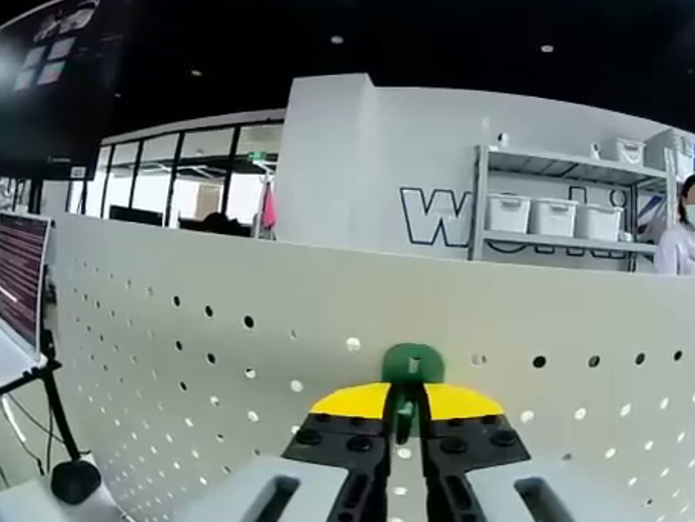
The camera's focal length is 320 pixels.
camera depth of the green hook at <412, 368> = 0.121 meters.
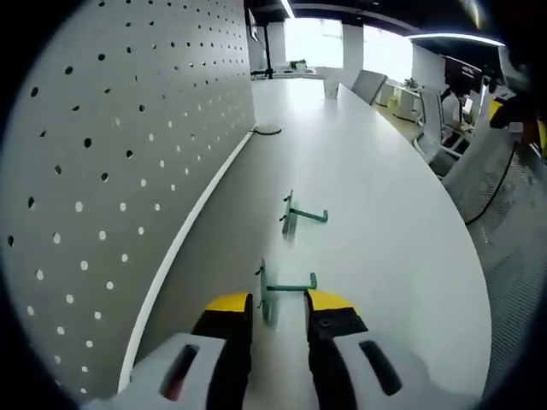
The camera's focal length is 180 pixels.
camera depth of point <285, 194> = 0.201 meters.
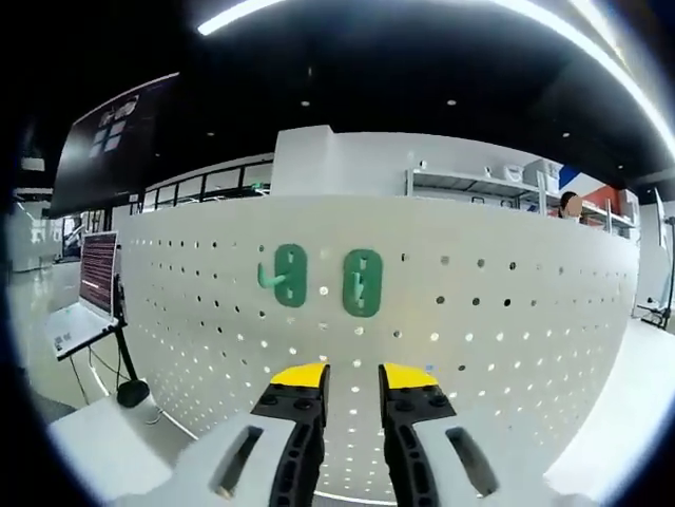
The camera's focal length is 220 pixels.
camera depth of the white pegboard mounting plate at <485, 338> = 0.129 meters.
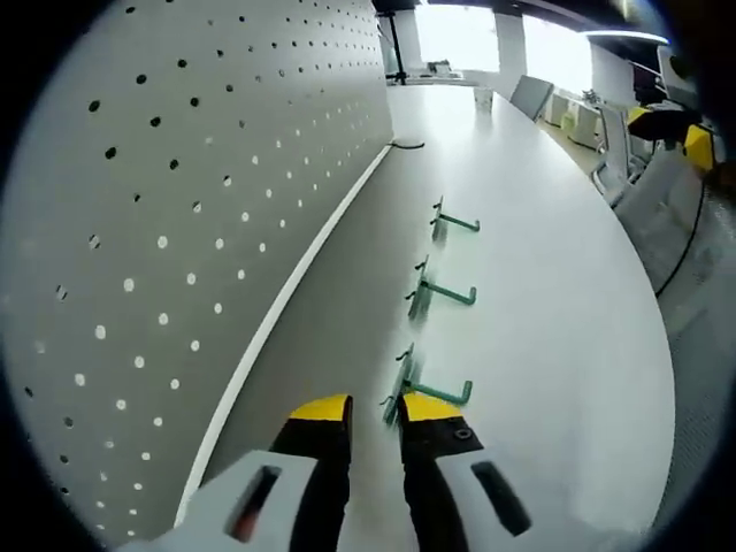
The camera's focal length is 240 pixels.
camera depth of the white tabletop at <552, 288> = 0.148 meters.
